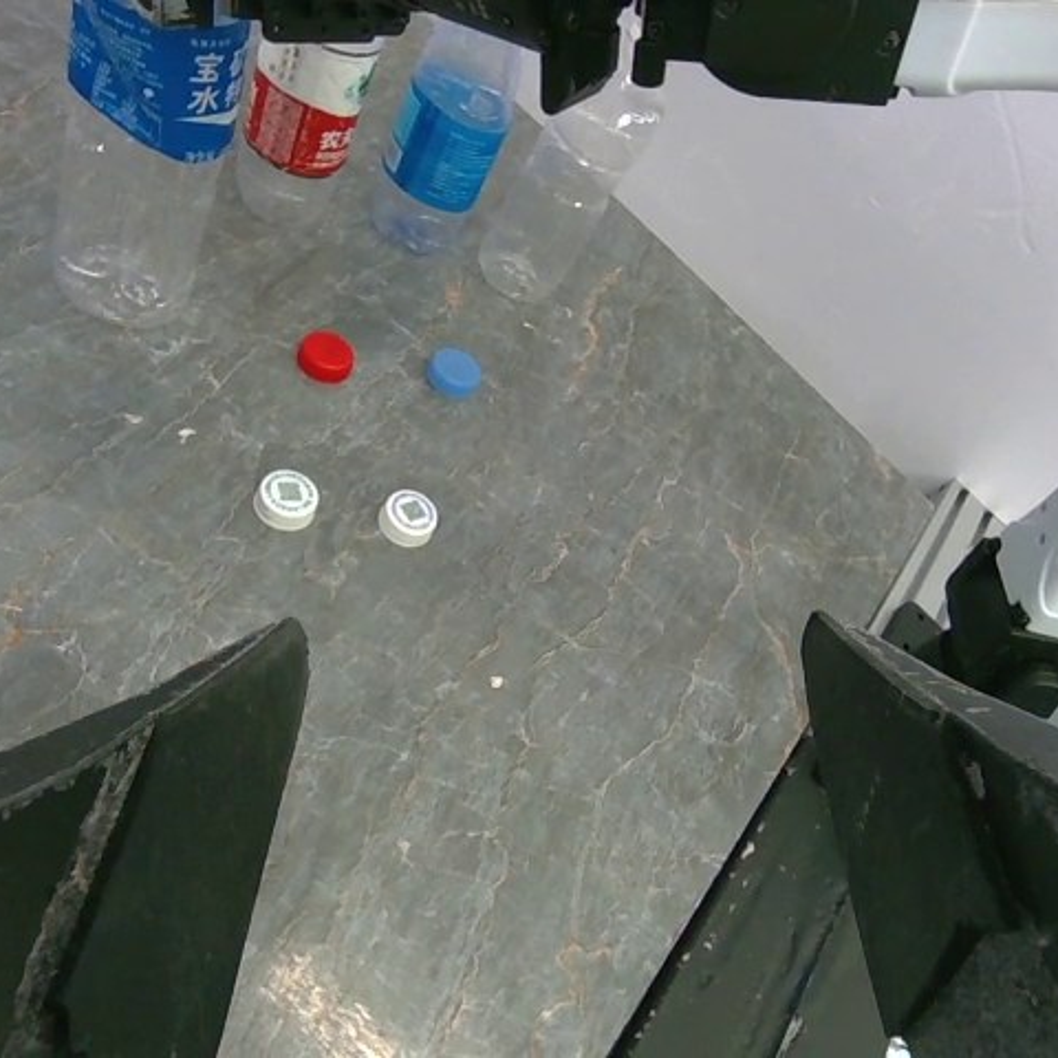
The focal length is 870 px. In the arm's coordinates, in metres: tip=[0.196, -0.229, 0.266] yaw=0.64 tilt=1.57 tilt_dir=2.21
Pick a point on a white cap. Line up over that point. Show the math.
White cap: at (283, 501)
Going straight down, the gripper lands at: (261, 966)
Offset right in the image ≈ -0.037 m (as if seen from straight overhead; perspective puts the point's pixel right of the landing spot)
Offset up in the image ≈ 0.206 m
Image right, in the arm's axes = (cos(yaw), sin(yaw)) = (cos(0.64), sin(0.64)) = (0.802, 0.597)
Image up, in the arm's axes = (-sin(yaw), cos(yaw)) = (-0.597, 0.802)
Move = offset right · image right + offset up · image up = -0.037 · (0.802, 0.597) + 0.206 · (-0.597, 0.802) = (-0.153, 0.143) m
Target = tip + move = (0.196, -0.229) + (-0.153, 0.143) = (0.043, -0.086) m
Length of the move = √((-0.153)² + 0.143²) = 0.209 m
Already lined up (within 0.02 m)? 0.209 ≥ 0.02, so no
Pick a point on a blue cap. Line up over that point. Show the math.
Blue cap: at (455, 373)
Going straight down, the gripper lands at: (261, 966)
Offset right in the image ≈ 0.043 m
Offset up in the image ≈ 0.344 m
Image right, in the arm's axes = (cos(yaw), sin(yaw)) = (cos(0.64), sin(0.64)) = (0.802, 0.597)
Image up, in the arm's axes = (-sin(yaw), cos(yaw)) = (-0.597, 0.802)
Move = offset right · image right + offset up · image up = 0.043 · (0.802, 0.597) + 0.344 · (-0.597, 0.802) = (-0.171, 0.302) m
Target = tip + move = (0.196, -0.229) + (-0.171, 0.302) = (0.025, 0.073) m
Length of the move = √((-0.171)² + 0.302²) = 0.347 m
Already lined up (within 0.02 m)? 0.347 ≥ 0.02, so no
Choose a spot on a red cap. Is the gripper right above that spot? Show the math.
Red cap: at (322, 353)
Going straight down, the gripper lands at: (261, 966)
Offset right in the image ≈ -0.037 m (as if seen from straight overhead; perspective puts the point's pixel right of the landing spot)
Offset up in the image ≈ 0.318 m
Image right, in the arm's axes = (cos(yaw), sin(yaw)) = (cos(0.64), sin(0.64)) = (0.802, 0.597)
Image up, in the arm's axes = (-sin(yaw), cos(yaw)) = (-0.597, 0.802)
Move = offset right · image right + offset up · image up = -0.037 · (0.802, 0.597) + 0.318 · (-0.597, 0.802) = (-0.220, 0.233) m
Target = tip + move = (0.196, -0.229) + (-0.220, 0.233) = (-0.024, 0.004) m
Length of the move = √((-0.220)² + 0.233²) = 0.320 m
Lined up (within 0.02 m)? 0.320 ≥ 0.02, so no
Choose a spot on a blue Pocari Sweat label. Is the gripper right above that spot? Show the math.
Blue Pocari Sweat label: at (166, 87)
Going straight down, the gripper lands at: (261, 966)
Offset right in the image ≈ -0.134 m
Offset up in the image ≈ 0.297 m
Image right, in the arm's axes = (cos(yaw), sin(yaw)) = (cos(0.64), sin(0.64)) = (0.802, 0.597)
Image up, in the arm's axes = (-sin(yaw), cos(yaw)) = (-0.597, 0.802)
Move = offset right · image right + offset up · image up = -0.134 · (0.802, 0.597) + 0.297 · (-0.597, 0.802) = (-0.285, 0.158) m
Target = tip + move = (0.196, -0.229) + (-0.285, 0.158) = (-0.089, -0.071) m
Length of the move = √((-0.285)² + 0.158²) = 0.326 m
Lined up (within 0.02 m)? 0.326 ≥ 0.02, so no
